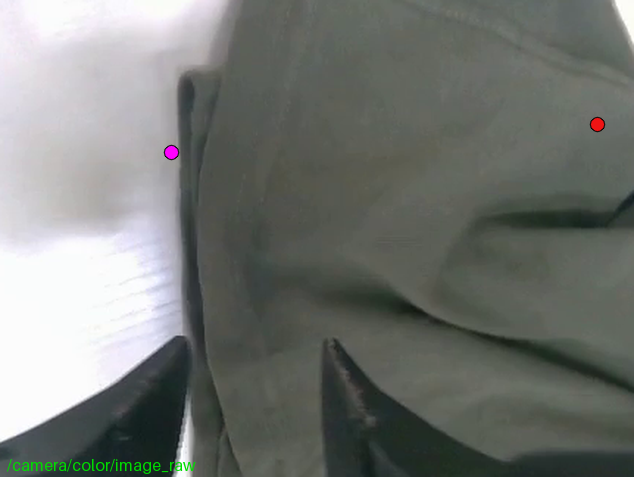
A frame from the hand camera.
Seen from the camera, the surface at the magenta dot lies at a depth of 16.6 cm.
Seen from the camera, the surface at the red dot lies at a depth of 22.2 cm.
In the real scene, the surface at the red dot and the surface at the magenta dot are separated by 15.6 cm, point to point.
